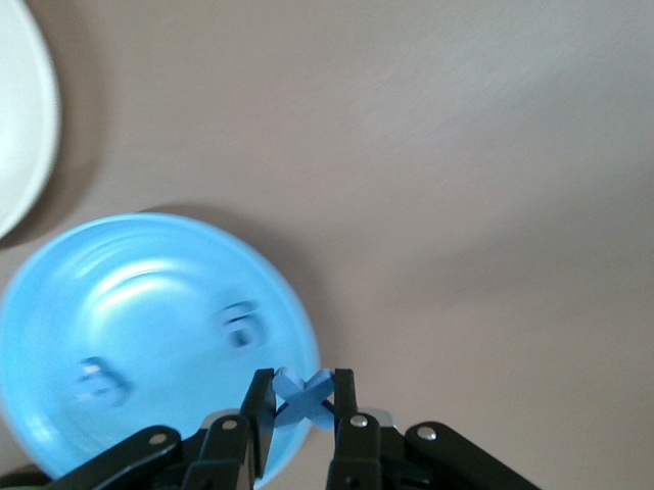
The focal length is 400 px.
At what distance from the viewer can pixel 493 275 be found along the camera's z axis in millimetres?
252

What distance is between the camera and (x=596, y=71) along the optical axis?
0.231m

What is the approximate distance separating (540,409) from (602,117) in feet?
0.636

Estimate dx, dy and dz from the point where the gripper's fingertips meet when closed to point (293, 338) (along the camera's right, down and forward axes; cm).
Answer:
(-1.2, -0.2, 8.6)

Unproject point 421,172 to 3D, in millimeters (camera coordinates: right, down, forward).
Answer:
(56, -46, 242)

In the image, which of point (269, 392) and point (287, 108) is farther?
point (287, 108)

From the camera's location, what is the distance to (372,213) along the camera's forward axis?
0.247 metres

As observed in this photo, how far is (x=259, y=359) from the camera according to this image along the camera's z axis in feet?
0.848

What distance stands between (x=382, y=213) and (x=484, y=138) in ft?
0.250

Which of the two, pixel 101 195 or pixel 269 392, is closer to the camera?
pixel 269 392

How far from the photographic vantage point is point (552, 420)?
0.888 ft

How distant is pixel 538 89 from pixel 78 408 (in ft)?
1.179

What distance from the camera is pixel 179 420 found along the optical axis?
0.268 m

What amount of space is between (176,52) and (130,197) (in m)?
0.092

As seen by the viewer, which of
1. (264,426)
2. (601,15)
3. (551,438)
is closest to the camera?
(264,426)

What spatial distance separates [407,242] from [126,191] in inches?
7.05

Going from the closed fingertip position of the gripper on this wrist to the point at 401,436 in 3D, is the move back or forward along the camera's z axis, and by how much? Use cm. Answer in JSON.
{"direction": "back", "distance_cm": 4.7}

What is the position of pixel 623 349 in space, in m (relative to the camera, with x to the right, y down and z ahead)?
(0.196, 0.069, 0.261)

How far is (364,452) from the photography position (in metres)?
0.099

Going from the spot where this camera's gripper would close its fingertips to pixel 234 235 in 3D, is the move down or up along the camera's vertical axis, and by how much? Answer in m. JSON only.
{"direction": "up", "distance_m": 0.067}

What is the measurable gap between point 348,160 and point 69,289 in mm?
194

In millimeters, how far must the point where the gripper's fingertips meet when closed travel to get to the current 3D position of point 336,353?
101

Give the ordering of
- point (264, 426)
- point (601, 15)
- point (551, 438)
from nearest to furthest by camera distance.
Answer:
1. point (264, 426)
2. point (601, 15)
3. point (551, 438)

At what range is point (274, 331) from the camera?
10.03 inches

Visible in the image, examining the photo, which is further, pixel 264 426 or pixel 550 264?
pixel 550 264

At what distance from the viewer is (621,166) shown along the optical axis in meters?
0.241

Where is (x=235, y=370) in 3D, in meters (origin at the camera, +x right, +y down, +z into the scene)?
(-0.062, 0.082, 0.260)
